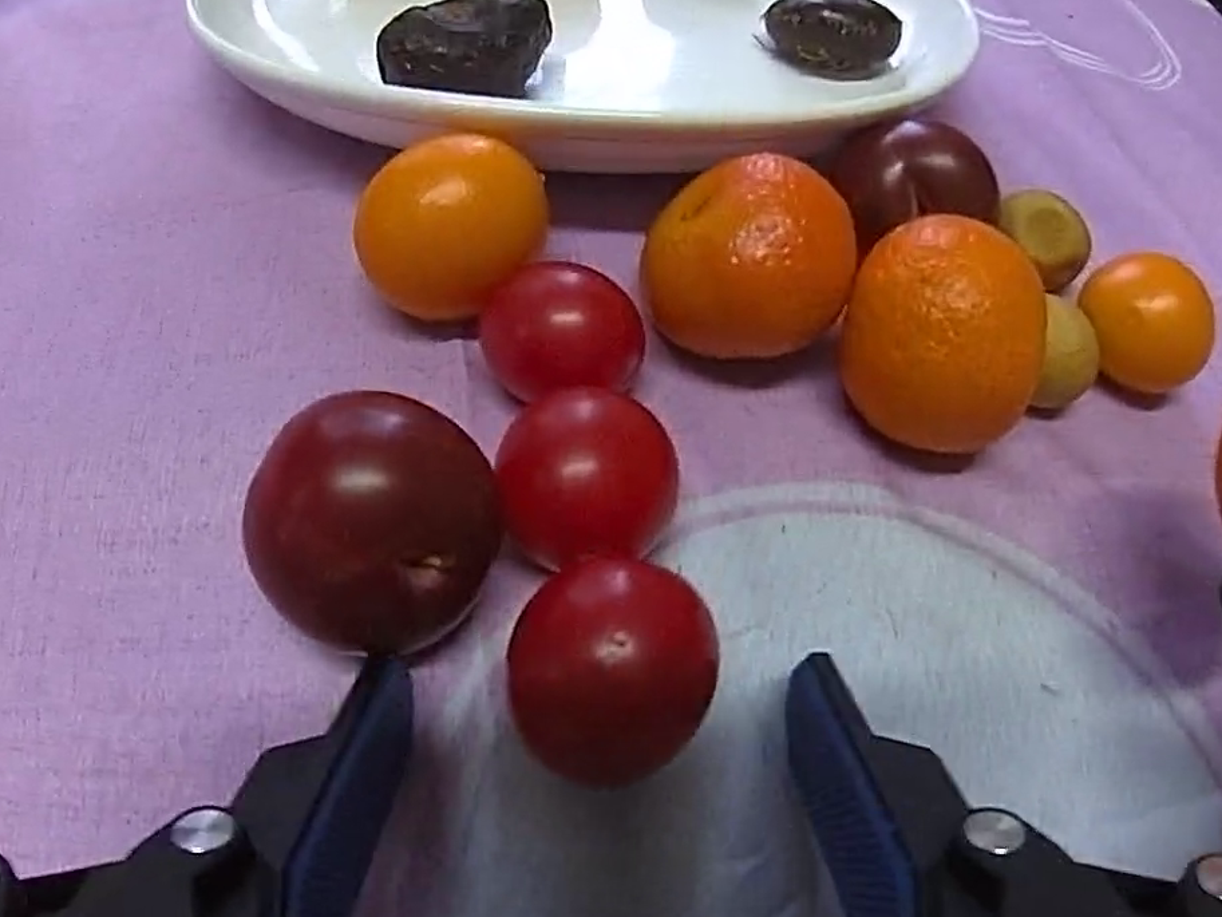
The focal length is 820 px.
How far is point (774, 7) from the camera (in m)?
0.22
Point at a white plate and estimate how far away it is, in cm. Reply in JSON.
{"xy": [657, 74], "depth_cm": 22.4}
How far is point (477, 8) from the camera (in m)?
0.19
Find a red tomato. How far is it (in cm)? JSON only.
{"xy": [612, 660], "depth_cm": 10.3}
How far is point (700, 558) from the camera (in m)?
0.14
